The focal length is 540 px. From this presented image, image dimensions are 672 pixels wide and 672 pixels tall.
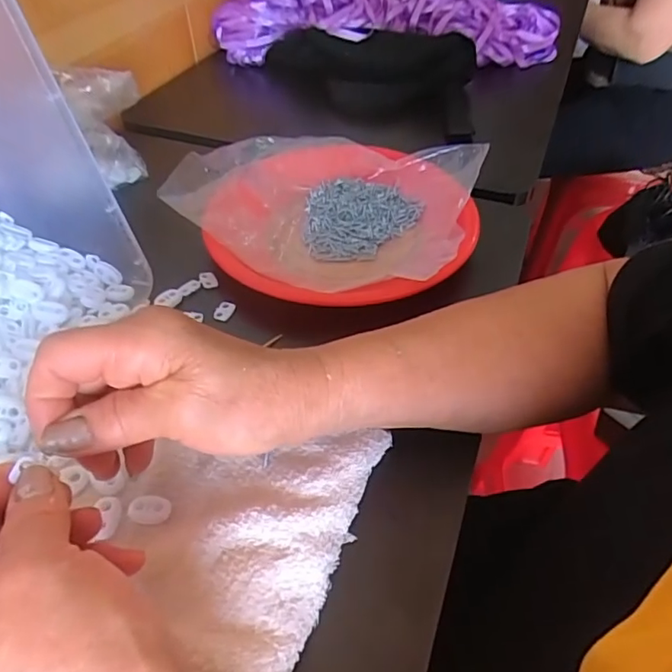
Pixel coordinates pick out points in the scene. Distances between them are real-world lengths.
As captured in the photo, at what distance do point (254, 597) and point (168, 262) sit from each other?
413 mm

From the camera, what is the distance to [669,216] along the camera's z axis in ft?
2.90

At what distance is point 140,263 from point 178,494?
0.19 metres

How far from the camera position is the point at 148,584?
0.26 metres

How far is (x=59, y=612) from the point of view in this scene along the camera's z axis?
168 mm

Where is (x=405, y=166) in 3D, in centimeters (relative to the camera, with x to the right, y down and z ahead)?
(6.7, -16.2, 51.9)

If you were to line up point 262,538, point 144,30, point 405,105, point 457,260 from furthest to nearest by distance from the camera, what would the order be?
point 144,30 > point 405,105 > point 457,260 > point 262,538

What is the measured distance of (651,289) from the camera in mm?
287

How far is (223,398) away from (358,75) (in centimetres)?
54.5

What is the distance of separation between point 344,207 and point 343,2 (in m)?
0.42

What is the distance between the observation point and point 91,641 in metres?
0.17

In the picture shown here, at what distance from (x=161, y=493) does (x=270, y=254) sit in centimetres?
22.2

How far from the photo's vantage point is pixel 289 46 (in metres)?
0.72

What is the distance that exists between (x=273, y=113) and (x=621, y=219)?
623 mm

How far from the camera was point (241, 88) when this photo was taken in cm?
74.6

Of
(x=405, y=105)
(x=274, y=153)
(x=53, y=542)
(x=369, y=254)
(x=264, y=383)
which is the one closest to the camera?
(x=53, y=542)

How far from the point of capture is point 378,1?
743mm

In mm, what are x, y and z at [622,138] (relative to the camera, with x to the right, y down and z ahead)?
(582, -402, 1103)

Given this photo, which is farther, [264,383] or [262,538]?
[262,538]

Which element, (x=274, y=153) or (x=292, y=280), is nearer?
(x=292, y=280)

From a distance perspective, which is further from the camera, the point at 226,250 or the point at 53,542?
the point at 226,250

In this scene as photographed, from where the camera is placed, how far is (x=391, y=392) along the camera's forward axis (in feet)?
0.91

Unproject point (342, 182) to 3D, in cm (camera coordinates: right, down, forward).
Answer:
(0.6, -14.9, 52.5)
